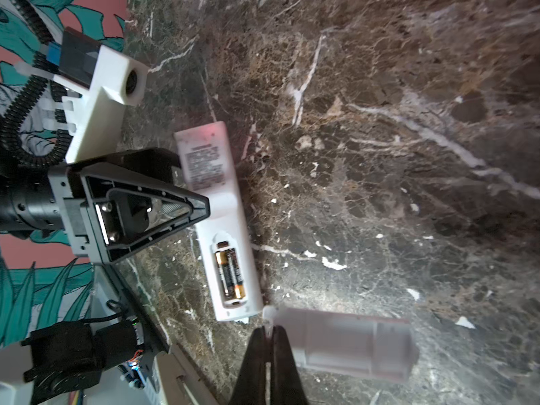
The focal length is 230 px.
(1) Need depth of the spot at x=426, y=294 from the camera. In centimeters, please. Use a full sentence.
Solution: In camera coordinates, the spot at x=426, y=294 has a depth of 14.9 cm.
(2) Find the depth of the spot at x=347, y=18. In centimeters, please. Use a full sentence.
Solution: The z-distance from the camera to the spot at x=347, y=18 is 18.5 cm.
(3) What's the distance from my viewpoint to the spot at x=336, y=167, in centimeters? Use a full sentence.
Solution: In this image, the depth of the spot at x=336, y=167 is roughly 18.8 cm.
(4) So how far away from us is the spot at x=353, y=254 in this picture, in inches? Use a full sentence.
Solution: From the viewpoint of this photo, the spot at x=353, y=254 is 7.0 in away.
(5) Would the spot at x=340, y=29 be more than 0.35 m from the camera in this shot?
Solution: no
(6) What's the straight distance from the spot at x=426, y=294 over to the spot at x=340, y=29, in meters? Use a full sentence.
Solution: The vector from the spot at x=426, y=294 to the spot at x=340, y=29 has a length of 0.196 m.
